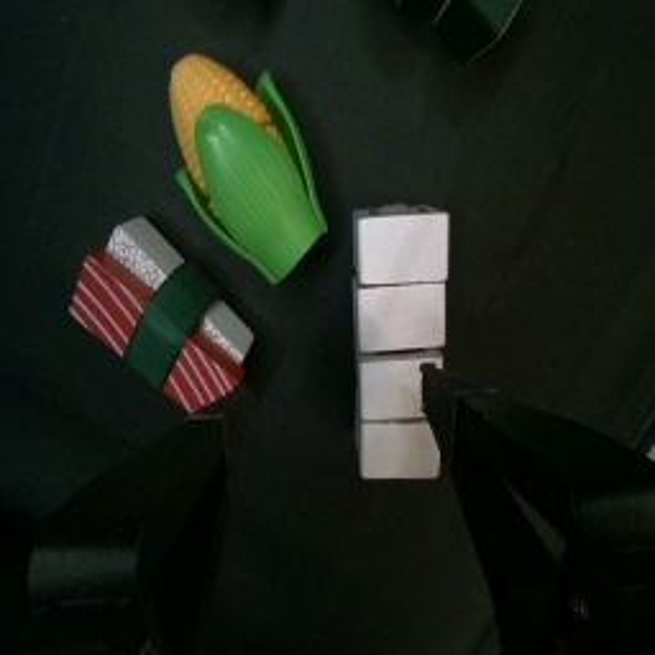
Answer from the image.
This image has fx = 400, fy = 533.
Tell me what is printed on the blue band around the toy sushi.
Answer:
The band around the toy sushi is dark green, not blue, and no print is visible on it.
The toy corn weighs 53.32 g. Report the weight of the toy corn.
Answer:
The toy corn weighs 53.32 g.
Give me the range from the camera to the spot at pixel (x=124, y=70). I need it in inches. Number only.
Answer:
7.0
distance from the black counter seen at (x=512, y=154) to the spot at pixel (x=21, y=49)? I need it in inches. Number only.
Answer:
9.0
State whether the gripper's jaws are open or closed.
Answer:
Open
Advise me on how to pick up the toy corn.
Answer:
Grip it gently across the middle of its husk, keeping clear of the leaf tips that stick out.
